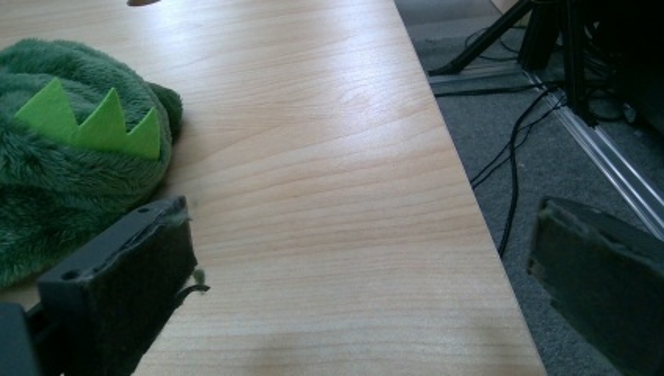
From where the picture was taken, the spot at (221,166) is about 17.7 centimetres away.
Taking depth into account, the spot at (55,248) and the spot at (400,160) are 14.9 centimetres apart.
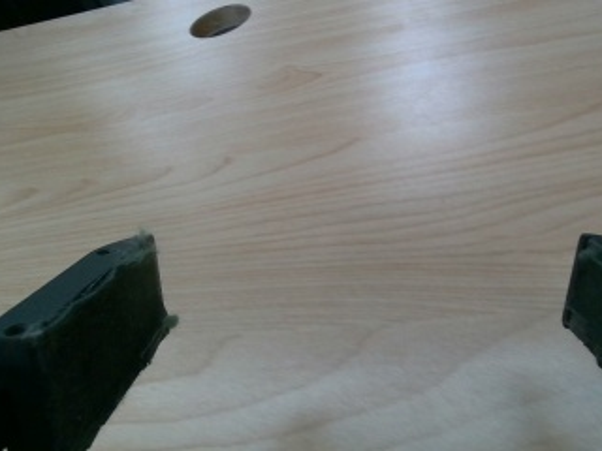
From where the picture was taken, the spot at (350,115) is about 21.1 centimetres away.
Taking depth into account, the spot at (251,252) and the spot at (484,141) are 11.3 centimetres apart.
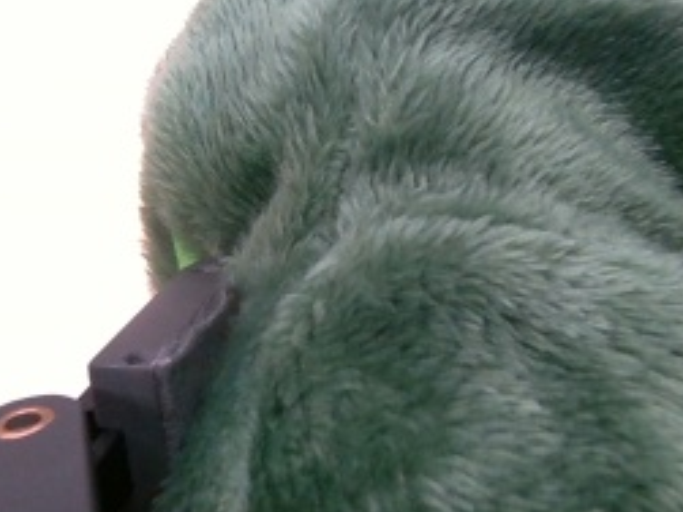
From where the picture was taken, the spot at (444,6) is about 8.0 centimetres away.
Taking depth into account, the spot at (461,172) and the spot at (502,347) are 2.4 centimetres apart.
